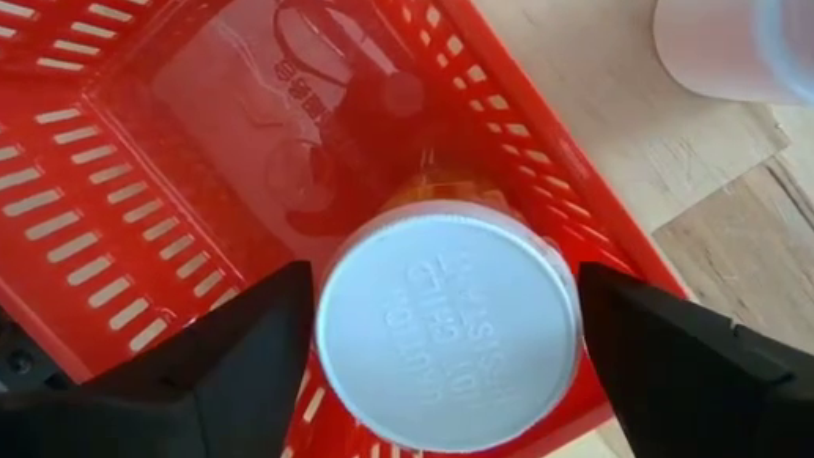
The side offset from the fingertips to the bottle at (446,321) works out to 0.3 cm left.
